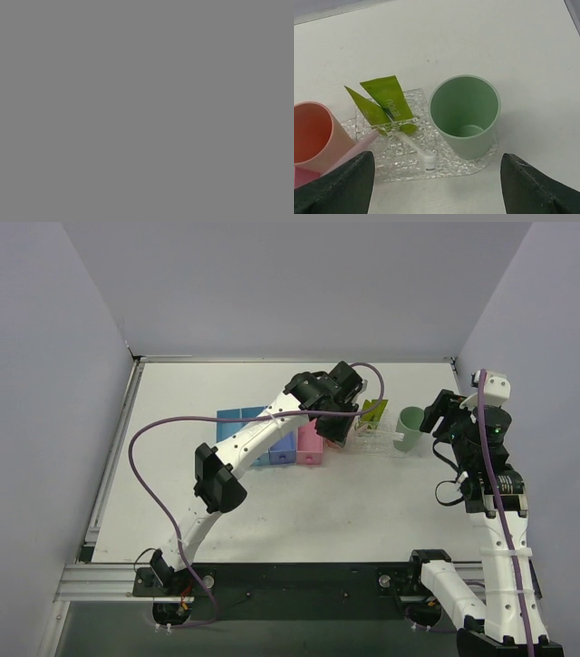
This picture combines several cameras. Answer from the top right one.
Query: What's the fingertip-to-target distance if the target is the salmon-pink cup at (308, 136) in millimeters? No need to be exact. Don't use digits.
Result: three hundred fifty-seven millimetres
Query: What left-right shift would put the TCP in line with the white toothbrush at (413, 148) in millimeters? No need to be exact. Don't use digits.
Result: left: forty-two millimetres
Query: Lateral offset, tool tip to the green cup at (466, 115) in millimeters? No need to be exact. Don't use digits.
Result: right: forty millimetres
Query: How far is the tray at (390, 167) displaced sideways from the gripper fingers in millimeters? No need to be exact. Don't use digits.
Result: left: seventy-nine millimetres
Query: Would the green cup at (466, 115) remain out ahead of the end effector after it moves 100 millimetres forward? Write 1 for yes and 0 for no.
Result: 1
